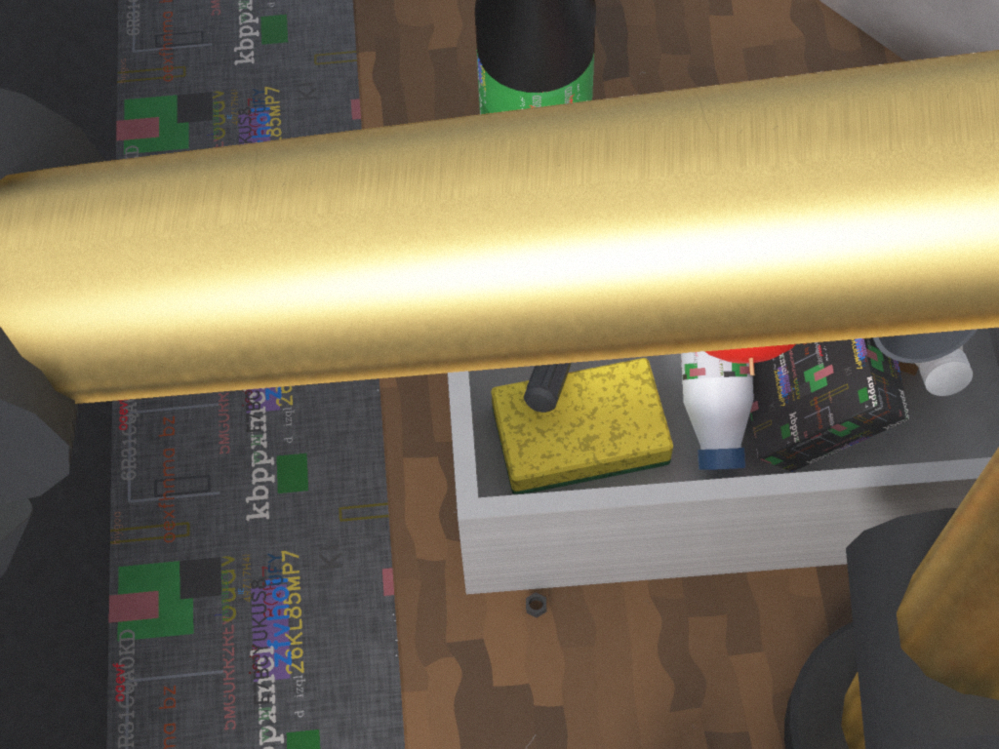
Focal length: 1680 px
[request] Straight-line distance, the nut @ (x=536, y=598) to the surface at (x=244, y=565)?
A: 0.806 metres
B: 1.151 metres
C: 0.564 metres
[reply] A
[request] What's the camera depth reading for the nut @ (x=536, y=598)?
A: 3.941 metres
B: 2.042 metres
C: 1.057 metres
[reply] C
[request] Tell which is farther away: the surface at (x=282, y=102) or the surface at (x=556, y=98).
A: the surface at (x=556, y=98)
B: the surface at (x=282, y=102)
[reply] B
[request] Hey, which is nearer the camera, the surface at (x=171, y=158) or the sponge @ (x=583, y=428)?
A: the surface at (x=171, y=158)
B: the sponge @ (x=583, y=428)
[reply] A
